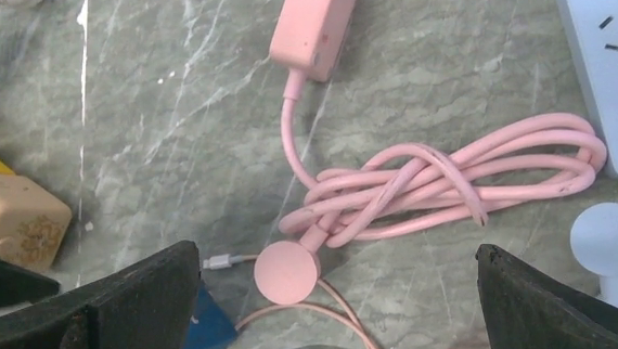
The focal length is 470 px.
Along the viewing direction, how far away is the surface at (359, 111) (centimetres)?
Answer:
30.1
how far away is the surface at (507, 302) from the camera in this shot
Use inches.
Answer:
4.4
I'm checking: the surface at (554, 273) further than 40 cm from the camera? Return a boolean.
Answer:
False
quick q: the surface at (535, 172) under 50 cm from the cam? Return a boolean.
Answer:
True
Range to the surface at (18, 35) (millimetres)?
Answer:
408
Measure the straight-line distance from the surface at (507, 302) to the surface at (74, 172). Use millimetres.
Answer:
352
